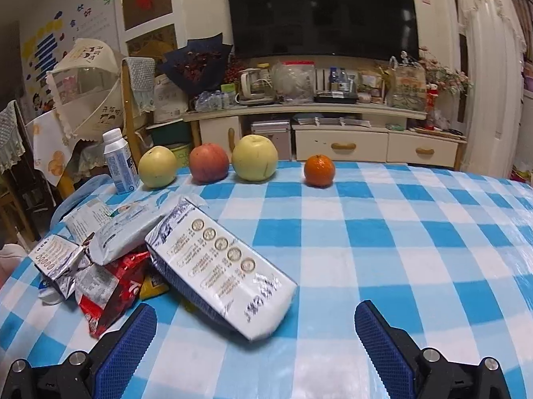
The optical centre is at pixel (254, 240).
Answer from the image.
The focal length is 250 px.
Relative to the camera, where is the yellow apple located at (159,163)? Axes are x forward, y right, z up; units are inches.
(16.6, -7.3, 5.3)
